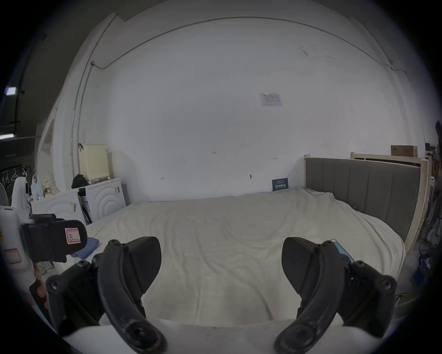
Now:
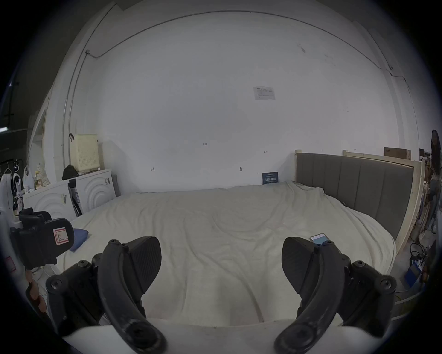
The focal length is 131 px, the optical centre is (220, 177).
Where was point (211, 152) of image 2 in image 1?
[220, 160]
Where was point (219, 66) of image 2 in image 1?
[225, 73]
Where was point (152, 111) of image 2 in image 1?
[161, 120]
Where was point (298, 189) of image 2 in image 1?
[309, 195]
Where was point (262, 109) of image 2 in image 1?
[269, 115]
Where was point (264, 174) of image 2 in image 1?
[273, 181]
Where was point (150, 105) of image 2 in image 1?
[158, 115]
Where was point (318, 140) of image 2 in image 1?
[326, 144]
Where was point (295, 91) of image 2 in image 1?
[300, 96]
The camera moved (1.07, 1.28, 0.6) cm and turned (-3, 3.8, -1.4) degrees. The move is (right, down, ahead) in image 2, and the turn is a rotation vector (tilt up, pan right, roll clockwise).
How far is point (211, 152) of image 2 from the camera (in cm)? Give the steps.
Same point in image 1: (220, 160)
Lens distortion: small
Corrected for the turn = (220, 160) rotated by (3, -3.8, 1.4) degrees = (212, 153)
Parallax in x = 212 - 211 = 1 px, too small to triangulate
Depth ≈ 130.4 cm
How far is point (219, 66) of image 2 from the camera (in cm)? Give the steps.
Same point in image 1: (225, 73)
Lens distortion: too large to triangulate
Depth ≈ 111.5 cm
